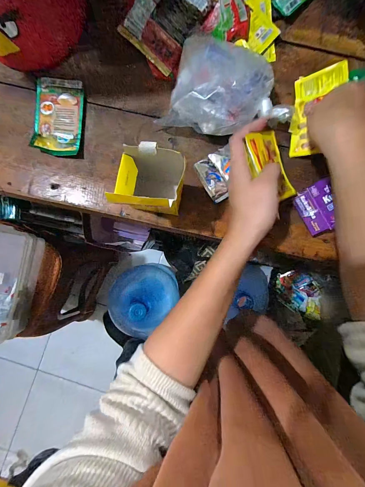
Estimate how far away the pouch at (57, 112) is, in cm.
31.0
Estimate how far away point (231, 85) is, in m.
0.26
